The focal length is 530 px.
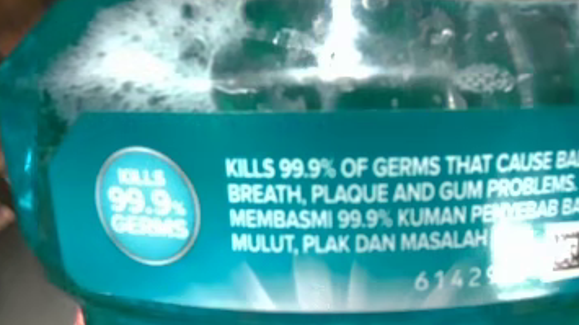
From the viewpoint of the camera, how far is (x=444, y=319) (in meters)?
0.053

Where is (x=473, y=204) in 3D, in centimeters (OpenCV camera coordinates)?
(1.9, 0.4, 5.2)

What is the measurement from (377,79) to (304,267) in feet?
0.066

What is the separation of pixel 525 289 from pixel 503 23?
2.8 centimetres

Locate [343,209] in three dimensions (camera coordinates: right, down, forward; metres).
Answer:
(0.005, 0.005, 0.052)

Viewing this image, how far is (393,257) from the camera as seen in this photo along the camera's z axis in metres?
0.052

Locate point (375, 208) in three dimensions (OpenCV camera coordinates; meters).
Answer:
(0.009, 0.005, 0.052)

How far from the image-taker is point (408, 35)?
5.4 centimetres

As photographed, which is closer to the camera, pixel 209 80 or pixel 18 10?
pixel 209 80

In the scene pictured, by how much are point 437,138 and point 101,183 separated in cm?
3.6

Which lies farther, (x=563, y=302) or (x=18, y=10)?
(x=18, y=10)

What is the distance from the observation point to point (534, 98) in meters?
0.052

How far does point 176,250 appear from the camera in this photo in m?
0.057

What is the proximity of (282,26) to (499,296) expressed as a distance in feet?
0.119

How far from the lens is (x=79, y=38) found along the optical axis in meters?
0.065

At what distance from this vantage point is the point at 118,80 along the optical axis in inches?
2.35

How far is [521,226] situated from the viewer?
0.052m

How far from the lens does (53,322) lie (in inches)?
12.91

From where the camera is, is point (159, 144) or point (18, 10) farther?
point (18, 10)

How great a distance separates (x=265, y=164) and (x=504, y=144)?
0.079 feet
